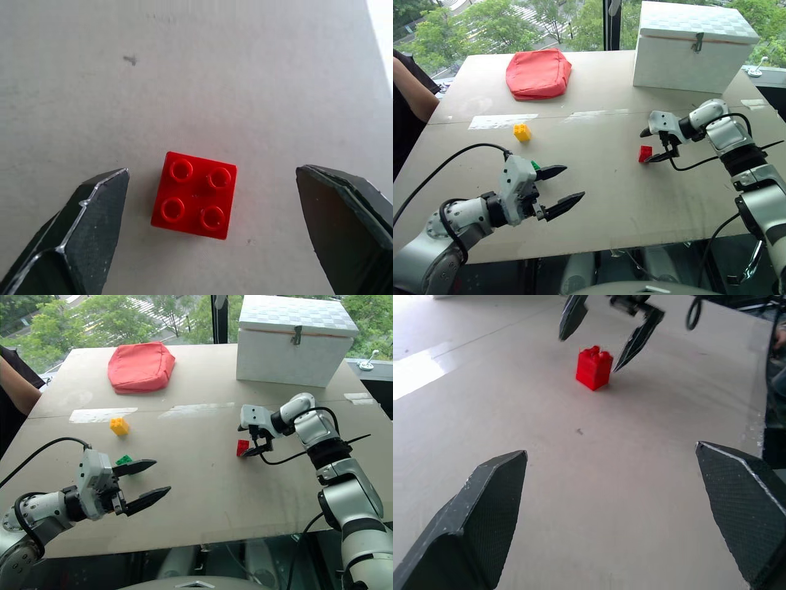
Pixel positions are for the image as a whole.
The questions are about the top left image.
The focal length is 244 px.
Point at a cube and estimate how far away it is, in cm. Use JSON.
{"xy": [197, 194], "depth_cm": 10.2}
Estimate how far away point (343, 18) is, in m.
0.177
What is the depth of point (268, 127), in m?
0.148
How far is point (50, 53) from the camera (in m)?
0.147
